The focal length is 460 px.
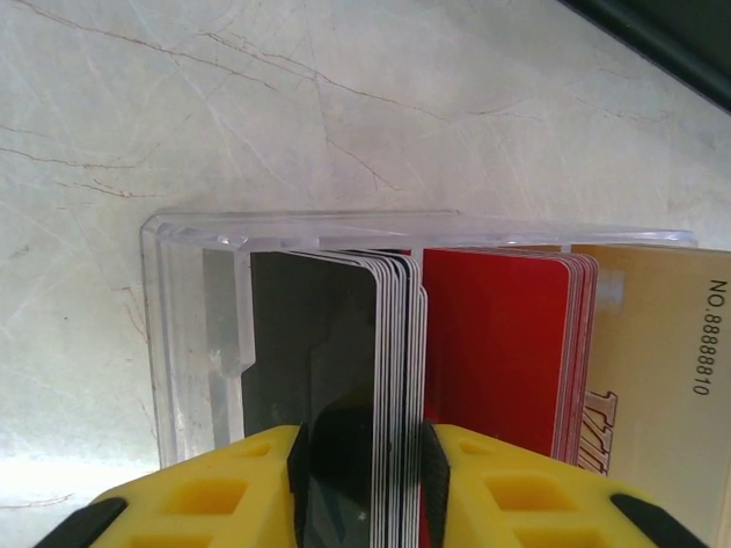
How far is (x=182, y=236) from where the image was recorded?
0.390 ft

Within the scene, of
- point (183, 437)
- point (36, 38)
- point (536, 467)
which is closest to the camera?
point (536, 467)

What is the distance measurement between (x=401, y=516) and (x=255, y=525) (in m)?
0.043

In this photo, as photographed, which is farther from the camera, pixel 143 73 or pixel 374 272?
pixel 143 73

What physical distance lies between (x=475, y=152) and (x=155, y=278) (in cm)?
10.6

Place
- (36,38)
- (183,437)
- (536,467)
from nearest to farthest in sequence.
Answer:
(536,467), (36,38), (183,437)

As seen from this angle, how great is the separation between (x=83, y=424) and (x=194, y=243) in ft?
0.182

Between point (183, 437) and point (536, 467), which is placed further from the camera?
point (183, 437)

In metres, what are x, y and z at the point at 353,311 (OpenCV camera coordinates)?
(-0.002, 0.007, 0.082)

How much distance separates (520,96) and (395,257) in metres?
0.106

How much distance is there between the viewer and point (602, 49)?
0.547ft

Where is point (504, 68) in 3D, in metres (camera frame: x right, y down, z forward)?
(0.046, -0.068, 0.151)

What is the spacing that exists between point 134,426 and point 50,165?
70mm

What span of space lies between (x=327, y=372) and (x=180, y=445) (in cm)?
6.7

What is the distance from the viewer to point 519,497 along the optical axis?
0.231ft

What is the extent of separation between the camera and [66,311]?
11.1 cm

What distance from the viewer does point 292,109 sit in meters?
0.125

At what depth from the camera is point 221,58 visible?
0.116 metres

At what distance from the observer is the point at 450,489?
6.6 cm

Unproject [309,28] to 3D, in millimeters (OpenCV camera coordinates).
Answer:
(-15, -67, 124)

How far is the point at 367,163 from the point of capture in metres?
0.137

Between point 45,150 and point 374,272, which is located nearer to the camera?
point 374,272

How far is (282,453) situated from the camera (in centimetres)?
7.6
